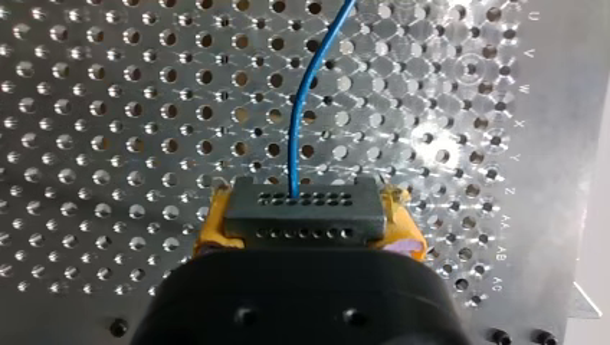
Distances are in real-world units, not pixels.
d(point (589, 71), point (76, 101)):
29.5 centimetres
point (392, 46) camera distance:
24.5 centimetres
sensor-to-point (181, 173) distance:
25.6 centimetres
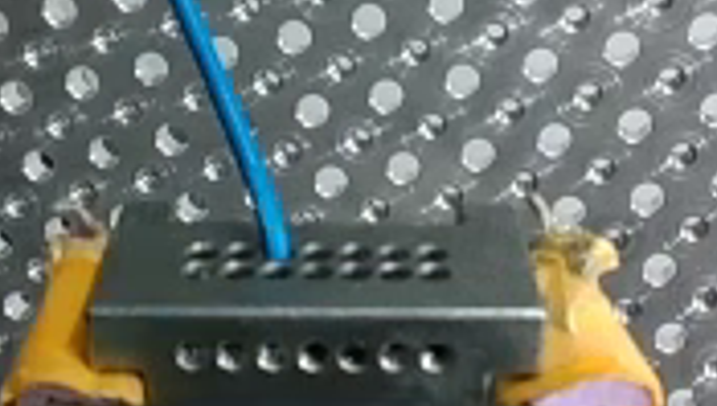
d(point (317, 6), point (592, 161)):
8.2 centimetres
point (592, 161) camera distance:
32.0 centimetres
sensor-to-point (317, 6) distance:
31.5 centimetres
